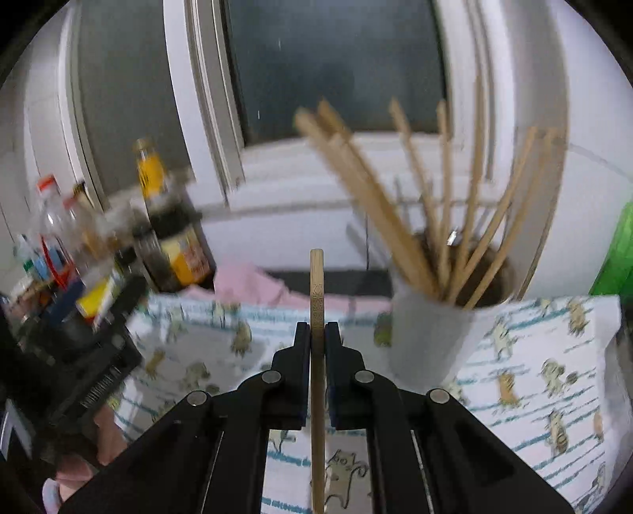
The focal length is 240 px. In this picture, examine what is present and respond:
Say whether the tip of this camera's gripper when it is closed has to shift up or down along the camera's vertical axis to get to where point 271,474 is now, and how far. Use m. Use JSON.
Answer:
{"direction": "down", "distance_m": 0.137}

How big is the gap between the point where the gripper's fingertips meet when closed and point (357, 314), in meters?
0.154

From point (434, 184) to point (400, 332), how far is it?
8.49 inches

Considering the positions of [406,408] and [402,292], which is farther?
[402,292]

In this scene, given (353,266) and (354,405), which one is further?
(353,266)

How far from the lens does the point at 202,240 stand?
1.227 feet

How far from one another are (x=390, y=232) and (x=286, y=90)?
1.059ft

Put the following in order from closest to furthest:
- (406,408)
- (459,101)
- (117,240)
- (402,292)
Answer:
1. (406,408)
2. (402,292)
3. (459,101)
4. (117,240)

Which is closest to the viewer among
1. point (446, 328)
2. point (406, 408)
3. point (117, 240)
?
point (406, 408)

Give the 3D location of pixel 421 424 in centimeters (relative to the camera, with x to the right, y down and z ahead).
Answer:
(3.3, 5.0, 6.0)

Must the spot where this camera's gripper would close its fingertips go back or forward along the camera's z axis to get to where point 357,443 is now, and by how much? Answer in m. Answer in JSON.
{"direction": "forward", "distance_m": 0.035}

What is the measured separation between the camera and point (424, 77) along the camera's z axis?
26.2 centimetres

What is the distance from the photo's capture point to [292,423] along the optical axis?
0.064 meters

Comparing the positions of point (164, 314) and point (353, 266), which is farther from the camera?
point (353, 266)

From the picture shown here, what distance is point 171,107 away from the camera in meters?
0.275

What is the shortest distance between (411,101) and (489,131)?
129 millimetres

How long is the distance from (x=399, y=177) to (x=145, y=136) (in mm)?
433

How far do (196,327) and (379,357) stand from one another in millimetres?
220

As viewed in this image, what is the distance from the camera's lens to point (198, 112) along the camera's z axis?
256 mm

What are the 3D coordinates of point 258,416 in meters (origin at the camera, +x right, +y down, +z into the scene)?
(-0.017, 0.042, 0.057)

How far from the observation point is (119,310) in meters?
0.095

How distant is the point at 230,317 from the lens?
276 millimetres

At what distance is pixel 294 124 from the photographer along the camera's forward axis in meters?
0.349

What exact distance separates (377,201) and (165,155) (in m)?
0.386

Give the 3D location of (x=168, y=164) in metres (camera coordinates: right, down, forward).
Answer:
(-0.261, -0.180, 0.340)

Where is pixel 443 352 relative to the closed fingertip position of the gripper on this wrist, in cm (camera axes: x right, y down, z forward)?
(8.6, 2.3, 1.7)

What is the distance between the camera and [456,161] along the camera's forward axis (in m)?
0.305
